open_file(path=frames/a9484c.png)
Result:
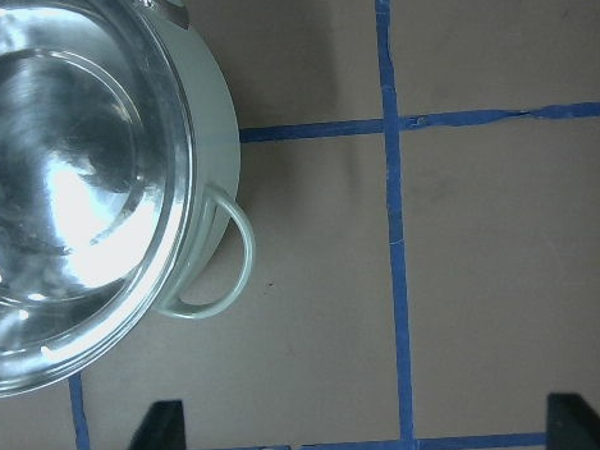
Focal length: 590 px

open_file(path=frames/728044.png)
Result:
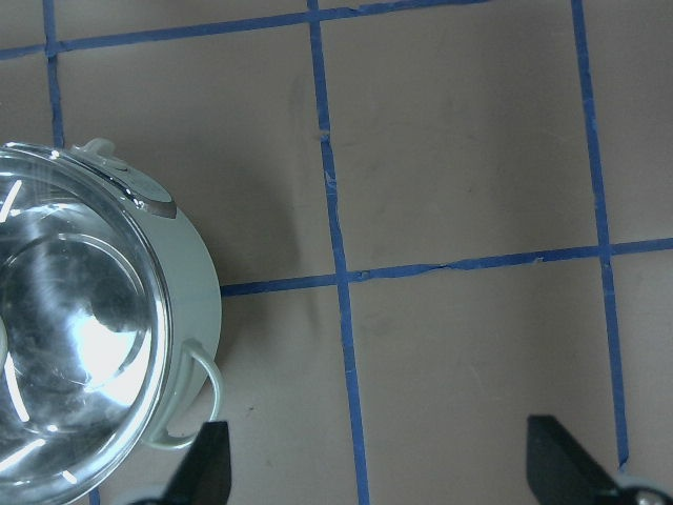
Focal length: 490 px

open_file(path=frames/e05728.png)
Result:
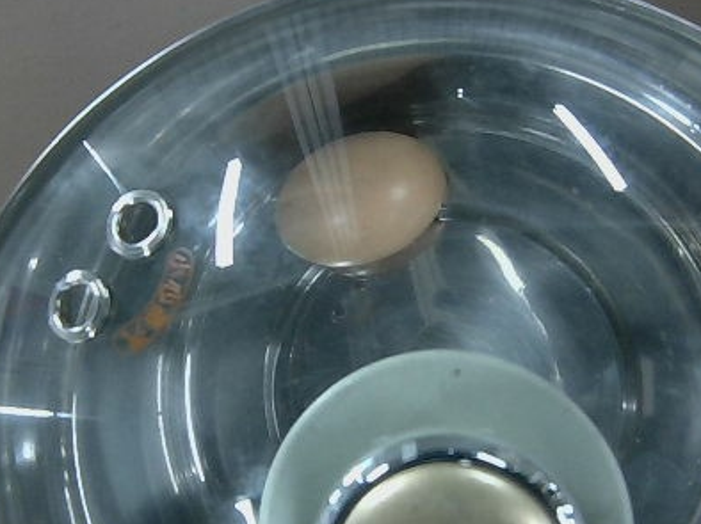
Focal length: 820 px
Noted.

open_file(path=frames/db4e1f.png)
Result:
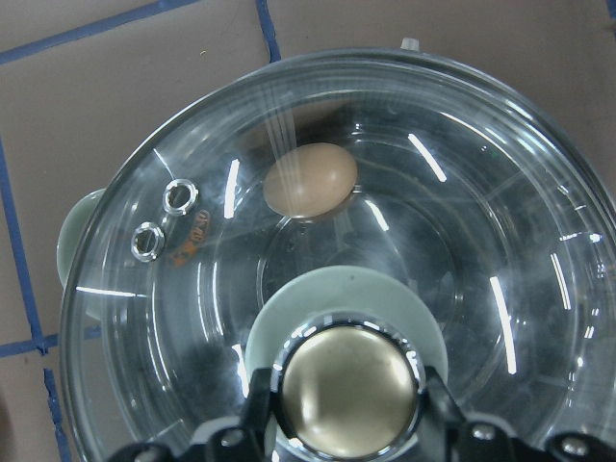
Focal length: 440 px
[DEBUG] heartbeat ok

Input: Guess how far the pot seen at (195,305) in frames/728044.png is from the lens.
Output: I'd say 13.7 inches.
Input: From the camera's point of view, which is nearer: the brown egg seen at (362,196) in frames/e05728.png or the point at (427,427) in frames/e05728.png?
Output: The point at (427,427) in frames/e05728.png is in front.
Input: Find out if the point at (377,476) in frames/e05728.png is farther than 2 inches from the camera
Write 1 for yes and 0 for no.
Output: 1
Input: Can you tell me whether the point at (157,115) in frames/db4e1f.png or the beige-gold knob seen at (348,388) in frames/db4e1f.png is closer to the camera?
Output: It looks like the beige-gold knob seen at (348,388) in frames/db4e1f.png is nearer.
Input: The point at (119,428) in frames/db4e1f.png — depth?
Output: The point at (119,428) in frames/db4e1f.png sits about 7.9 inches away.
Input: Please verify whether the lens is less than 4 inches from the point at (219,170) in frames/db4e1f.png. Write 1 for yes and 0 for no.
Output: 0
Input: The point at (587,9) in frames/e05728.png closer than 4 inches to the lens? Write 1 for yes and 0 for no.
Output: 0
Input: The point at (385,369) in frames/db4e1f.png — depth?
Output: The point at (385,369) in frames/db4e1f.png sits about 5.4 inches away.
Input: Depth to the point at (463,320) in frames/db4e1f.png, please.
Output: 10.8 inches from the camera.
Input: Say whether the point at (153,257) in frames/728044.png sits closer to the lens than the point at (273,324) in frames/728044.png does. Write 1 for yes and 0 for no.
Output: 1
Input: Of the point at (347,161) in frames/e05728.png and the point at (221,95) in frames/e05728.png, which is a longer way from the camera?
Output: The point at (347,161) in frames/e05728.png, by depth.
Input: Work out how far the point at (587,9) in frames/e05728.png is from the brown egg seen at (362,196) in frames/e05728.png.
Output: Best guess: 3.6 inches.
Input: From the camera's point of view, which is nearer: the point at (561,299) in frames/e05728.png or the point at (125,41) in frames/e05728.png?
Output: Pretty sure it's the point at (561,299) in frames/e05728.png.
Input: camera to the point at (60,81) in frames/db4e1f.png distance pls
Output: Approximately 14.2 inches.
